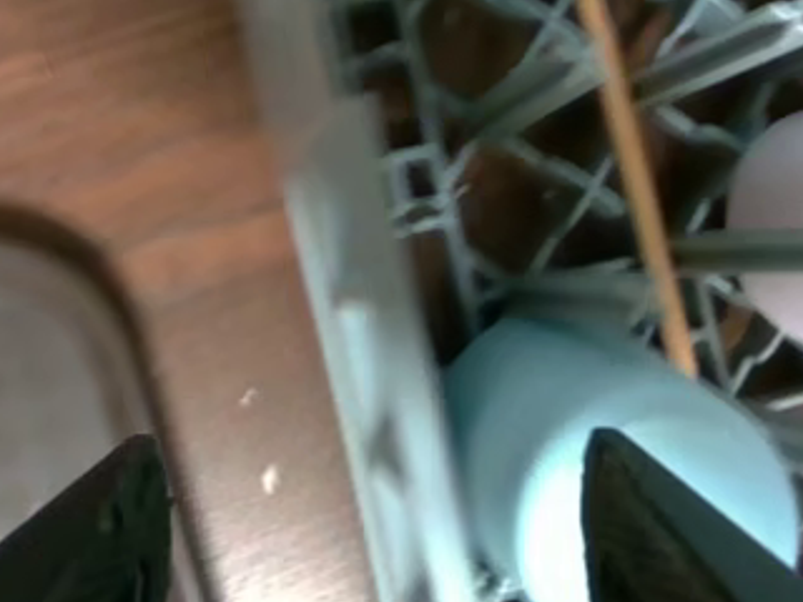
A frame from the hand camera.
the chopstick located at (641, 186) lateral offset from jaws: 84 millimeters to the right
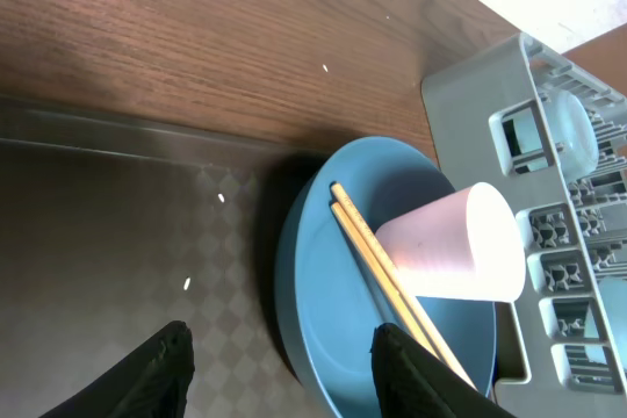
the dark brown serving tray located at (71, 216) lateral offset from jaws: 99 millimeters to the left
